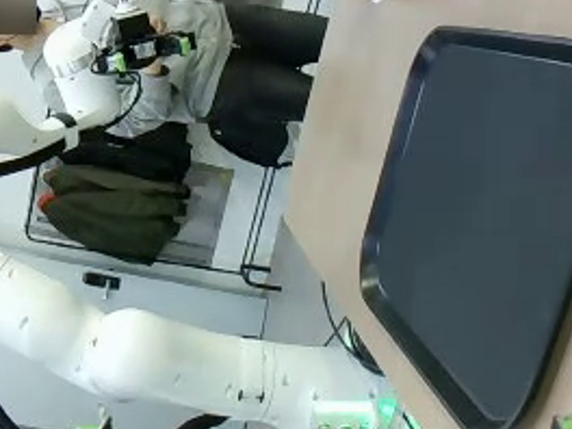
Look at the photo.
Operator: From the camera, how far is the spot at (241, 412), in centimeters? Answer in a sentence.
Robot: Seen from the camera, the spot at (241, 412) lies at a depth of 100 centimeters.
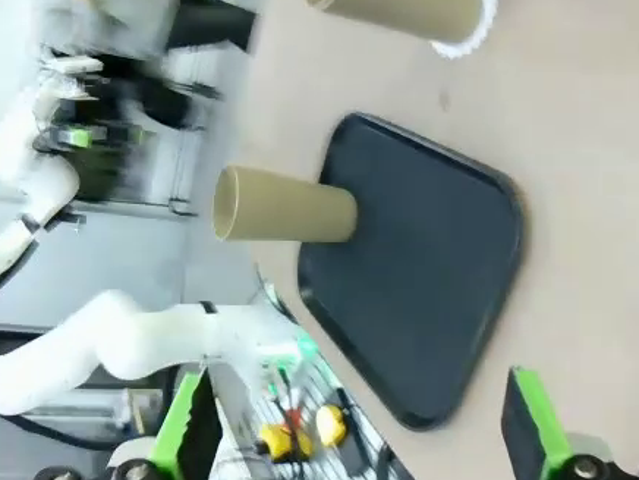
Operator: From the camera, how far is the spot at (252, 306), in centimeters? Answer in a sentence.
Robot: Seen from the camera, the spot at (252, 306) lies at a depth of 104 centimeters.
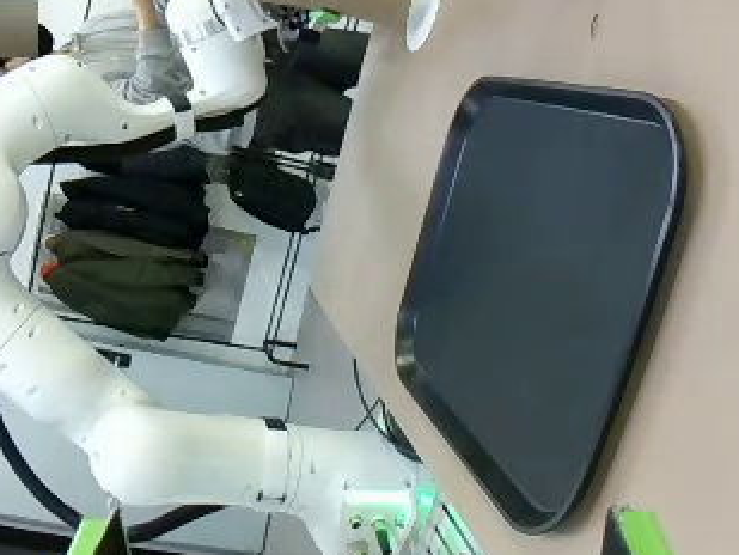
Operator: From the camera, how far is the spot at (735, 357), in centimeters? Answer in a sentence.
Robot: Seen from the camera, the spot at (735, 357) lies at a depth of 38 centimeters.
